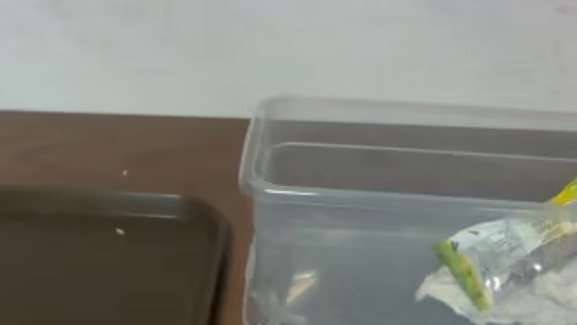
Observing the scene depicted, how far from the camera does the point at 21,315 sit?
0.337 m

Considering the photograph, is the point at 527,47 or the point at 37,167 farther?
the point at 527,47

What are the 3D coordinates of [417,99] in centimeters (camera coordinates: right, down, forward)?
(13.4, -6.4, 59.3)

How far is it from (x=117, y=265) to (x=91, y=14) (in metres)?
0.295

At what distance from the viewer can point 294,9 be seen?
1.827 ft

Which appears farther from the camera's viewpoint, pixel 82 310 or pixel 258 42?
pixel 258 42

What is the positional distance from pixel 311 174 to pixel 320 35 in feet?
0.730

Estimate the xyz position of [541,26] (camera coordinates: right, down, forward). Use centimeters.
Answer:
(24.4, -13.0, 55.4)

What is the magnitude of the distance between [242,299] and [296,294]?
0.049 meters

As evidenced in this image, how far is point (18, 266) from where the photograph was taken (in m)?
0.379

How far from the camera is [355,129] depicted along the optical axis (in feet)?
1.259

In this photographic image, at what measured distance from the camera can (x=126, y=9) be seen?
1.850 ft

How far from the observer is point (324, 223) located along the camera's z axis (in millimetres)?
294

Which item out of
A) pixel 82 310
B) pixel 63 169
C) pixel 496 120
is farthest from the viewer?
pixel 63 169

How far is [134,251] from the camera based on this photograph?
0.400 m

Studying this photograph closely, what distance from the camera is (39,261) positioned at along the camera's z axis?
0.385 meters

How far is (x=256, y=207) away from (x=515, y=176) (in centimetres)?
20.4

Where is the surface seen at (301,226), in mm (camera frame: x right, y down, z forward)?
(7, 34, 296)

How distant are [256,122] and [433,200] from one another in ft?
0.395

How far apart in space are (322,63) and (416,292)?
0.311 meters

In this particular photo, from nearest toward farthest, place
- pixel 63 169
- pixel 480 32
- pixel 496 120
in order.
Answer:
pixel 496 120, pixel 63 169, pixel 480 32

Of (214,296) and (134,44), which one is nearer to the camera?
(214,296)

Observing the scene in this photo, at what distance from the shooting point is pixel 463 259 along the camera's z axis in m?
0.317
